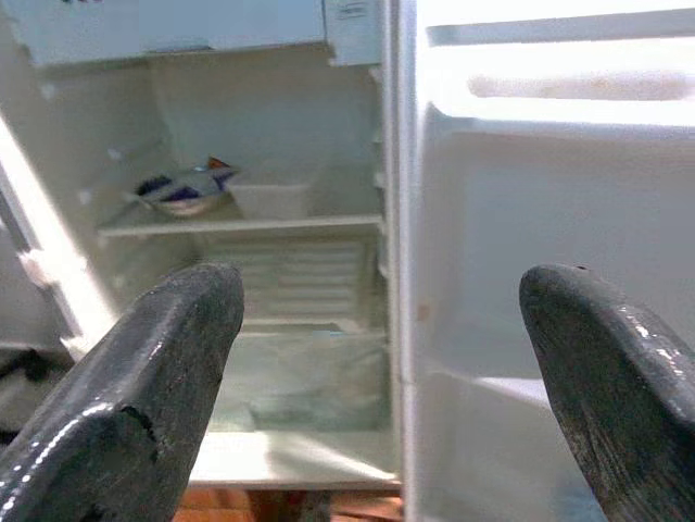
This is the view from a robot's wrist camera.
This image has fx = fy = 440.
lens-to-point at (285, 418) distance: 72.7 cm
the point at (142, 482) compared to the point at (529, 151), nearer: the point at (142, 482)
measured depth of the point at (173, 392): 6.6 cm
